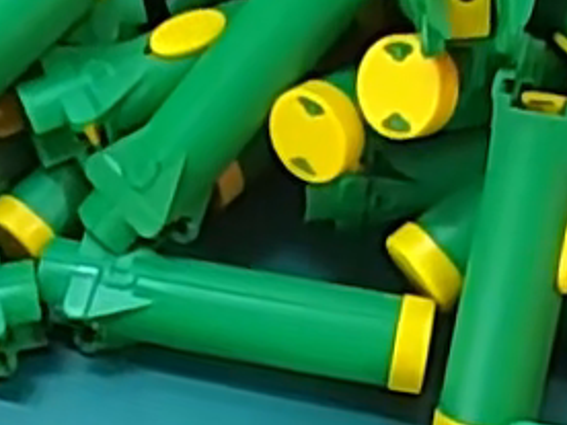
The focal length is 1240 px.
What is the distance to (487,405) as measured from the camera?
239mm

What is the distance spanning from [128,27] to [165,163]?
0.122 ft

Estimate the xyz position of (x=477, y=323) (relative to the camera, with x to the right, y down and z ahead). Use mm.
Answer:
(37, 21, 238)

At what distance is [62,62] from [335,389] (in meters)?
0.093

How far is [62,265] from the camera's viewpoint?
0.255 m

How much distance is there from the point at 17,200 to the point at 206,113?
47mm

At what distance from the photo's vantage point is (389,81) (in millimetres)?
237

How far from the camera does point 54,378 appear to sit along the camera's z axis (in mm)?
268

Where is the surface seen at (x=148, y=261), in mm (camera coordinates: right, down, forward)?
(-28, 10, 255)

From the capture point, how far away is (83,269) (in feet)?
0.831

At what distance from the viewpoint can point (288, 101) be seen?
0.806 feet

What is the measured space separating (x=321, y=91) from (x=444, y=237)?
0.127 ft

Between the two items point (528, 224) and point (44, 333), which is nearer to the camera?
point (528, 224)

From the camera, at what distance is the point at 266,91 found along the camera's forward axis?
9.87 inches

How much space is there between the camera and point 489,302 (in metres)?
0.238

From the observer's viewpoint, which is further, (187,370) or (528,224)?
(187,370)

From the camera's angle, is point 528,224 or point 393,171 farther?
point 393,171

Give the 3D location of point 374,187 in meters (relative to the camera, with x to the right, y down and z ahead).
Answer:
(0.019, -0.005, 0.266)

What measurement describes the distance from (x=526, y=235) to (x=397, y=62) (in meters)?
0.040

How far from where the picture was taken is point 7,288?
0.819ft
